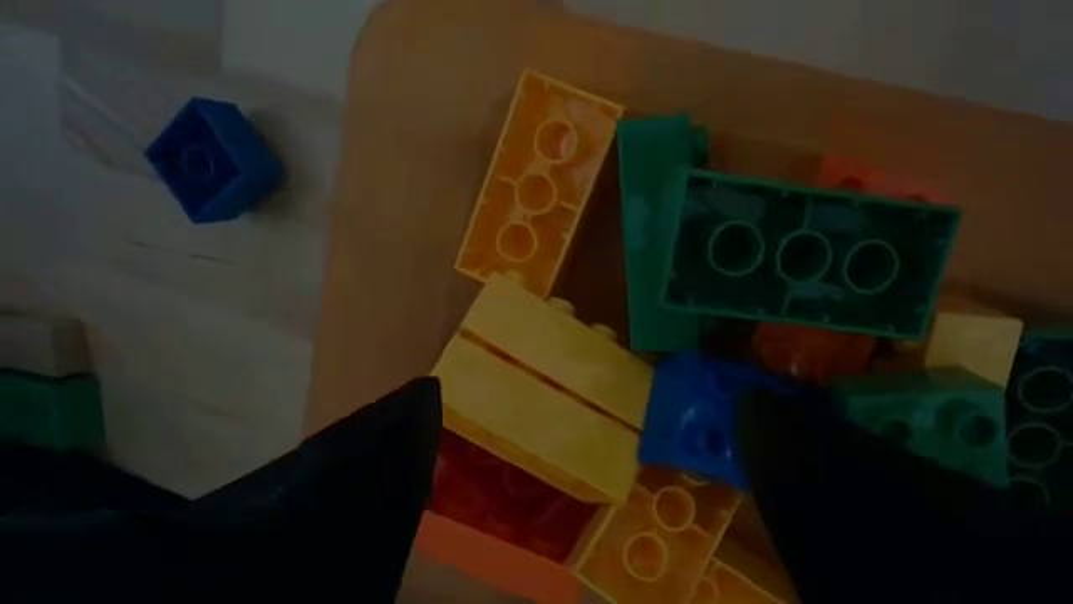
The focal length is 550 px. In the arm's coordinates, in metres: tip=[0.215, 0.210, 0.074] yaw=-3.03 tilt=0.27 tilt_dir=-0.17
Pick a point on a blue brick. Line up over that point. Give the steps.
Blue brick: at (218, 166)
Going straight down, the gripper lands at: (622, 321)
Offset right in the picture ≈ -0.147 m
Offset up in the picture ≈ 0.041 m
Picture right, in the arm's axes = (cos(yaw), sin(yaw)) = (cos(-3.03), sin(-3.03)) = (-0.994, -0.111)
Picture up, in the arm's axes = (-sin(yaw), cos(yaw)) = (0.111, -0.994)
Move = offset right × picture right + offset up × picture up = -0.147 × (-0.994, -0.111) + 0.041 × (0.111, -0.994) = (0.151, -0.024) m
Target = tip + move = (0.215, 0.210) + (0.151, -0.024) = (0.366, 0.186) m
Length of the move = √(0.151² + (-0.024)²) = 0.153 m
Lined up before moving (within 0.02 m)? 0.153 ≥ 0.02, so no
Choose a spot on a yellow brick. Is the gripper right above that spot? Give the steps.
Yellow brick: at (575, 438)
Going straight down, the gripper lands at: (622, 321)
Offset right in the picture ≈ -0.010 m
Offset up in the picture ≈ -0.031 m
Picture right, in the arm's axes = (cos(yaw), sin(yaw)) = (cos(-3.03), sin(-3.03)) = (-0.994, -0.111)
Picture up, in the arm's axes = (-sin(yaw), cos(yaw)) = (0.111, -0.994)
Move = offset right × picture right + offset up × picture up = -0.010 × (-0.994, -0.111) + (-0.031) × (0.111, -0.994) = (0.006, 0.032) m
Target = tip + move = (0.215, 0.210) + (0.006, 0.032) = (0.221, 0.242) m
Length of the move = √(0.006² + 0.032²) = 0.033 m
Lined up (within 0.02 m)? 0.033 ≥ 0.02, so no
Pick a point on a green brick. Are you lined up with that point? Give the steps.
Green brick: at (51, 405)
Going straight down, the gripper lands at: (622, 321)
Offset right in the picture ≈ -0.260 m
Offset up in the picture ≈ -0.066 m
Picture right, in the arm's axes = (cos(yaw), sin(yaw)) = (cos(-3.03), sin(-3.03)) = (-0.994, -0.111)
Picture up, in the arm's axes = (-sin(yaw), cos(yaw)) = (0.111, -0.994)
Move = offset right × picture right + offset up × picture up = -0.260 × (-0.994, -0.111) + (-0.066) × (0.111, -0.994) = (0.251, 0.094) m
Target = tip + move = (0.215, 0.210) + (0.251, 0.094) = (0.466, 0.304) m
Length of the move = √(0.251² + 0.094²) = 0.268 m
Lined up (within 0.02 m)? 0.268 ≥ 0.02, so no
